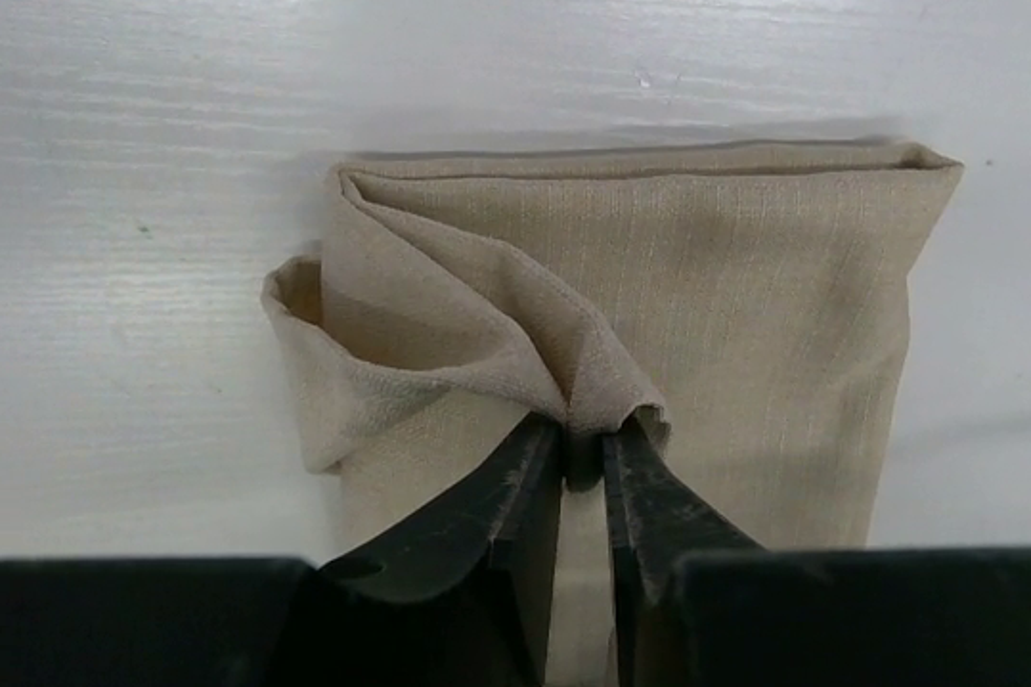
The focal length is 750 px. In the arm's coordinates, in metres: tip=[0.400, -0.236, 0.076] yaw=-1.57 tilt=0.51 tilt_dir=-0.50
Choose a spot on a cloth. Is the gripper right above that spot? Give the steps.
Cloth: pixel (714, 291)
Where the gripper would land: (582, 423)
Gap right in the image ~ 0.049 m
Gap up in the image ~ 0.003 m
Image right, in the arm's axes = (cos(yaw), sin(yaw)) = (cos(-1.57), sin(-1.57)) = (0.001, -1.000)
Image up, in the arm's axes = (-sin(yaw), cos(yaw)) = (1.000, 0.001)
Move = gap right * image right + gap up * image up = 0.049 * (0.001, -1.000) + 0.003 * (1.000, 0.001) = (0.003, -0.049) m
Goal = tip + move = (0.400, -0.236) + (0.003, -0.049) = (0.403, -0.285) m
Length of the move = sqrt(0.003**2 + (-0.049)**2) = 0.049 m
Lined up (within 0.02 m)? 0.049 >= 0.02, so no
